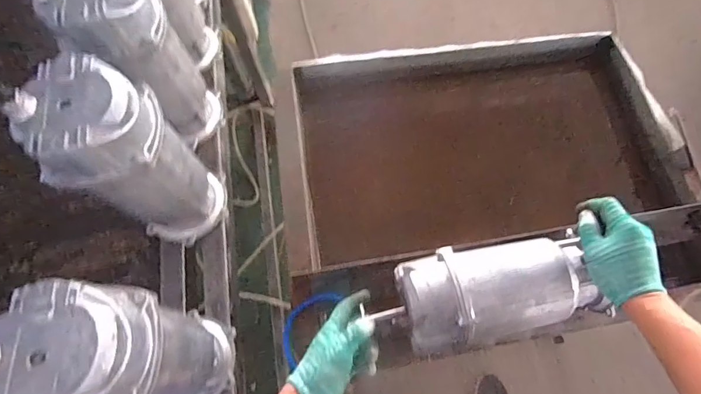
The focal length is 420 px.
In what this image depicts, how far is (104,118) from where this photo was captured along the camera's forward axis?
0.485 meters

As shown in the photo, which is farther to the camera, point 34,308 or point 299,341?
point 299,341

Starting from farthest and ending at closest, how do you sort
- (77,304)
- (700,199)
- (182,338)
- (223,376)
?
(700,199), (223,376), (182,338), (77,304)

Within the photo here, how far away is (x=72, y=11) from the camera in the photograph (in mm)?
545

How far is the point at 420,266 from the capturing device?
58.6 centimetres

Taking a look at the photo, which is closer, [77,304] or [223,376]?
[77,304]

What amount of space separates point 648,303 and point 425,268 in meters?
0.268

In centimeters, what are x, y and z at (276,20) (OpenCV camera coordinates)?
(-32.7, -81.9, 202.5)

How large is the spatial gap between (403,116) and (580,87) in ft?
1.345

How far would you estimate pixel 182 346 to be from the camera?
51.1cm

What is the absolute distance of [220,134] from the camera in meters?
0.823

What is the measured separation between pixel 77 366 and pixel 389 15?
2037 mm

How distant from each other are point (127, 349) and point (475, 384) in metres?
1.221

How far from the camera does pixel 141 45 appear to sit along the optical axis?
59.9 cm

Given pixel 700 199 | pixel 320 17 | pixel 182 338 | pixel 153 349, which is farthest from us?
pixel 320 17

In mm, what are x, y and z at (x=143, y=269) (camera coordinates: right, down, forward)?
(-328, 117, 735)

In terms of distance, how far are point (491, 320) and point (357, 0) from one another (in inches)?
76.94

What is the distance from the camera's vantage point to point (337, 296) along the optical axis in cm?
65.8

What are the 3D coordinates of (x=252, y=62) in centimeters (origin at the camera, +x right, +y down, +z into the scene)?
(-29.9, -42.4, 138.7)

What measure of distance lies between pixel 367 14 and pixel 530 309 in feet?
6.119

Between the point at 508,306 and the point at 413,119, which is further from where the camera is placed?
the point at 413,119

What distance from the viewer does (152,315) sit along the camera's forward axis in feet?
1.502

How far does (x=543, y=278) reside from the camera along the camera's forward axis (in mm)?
545
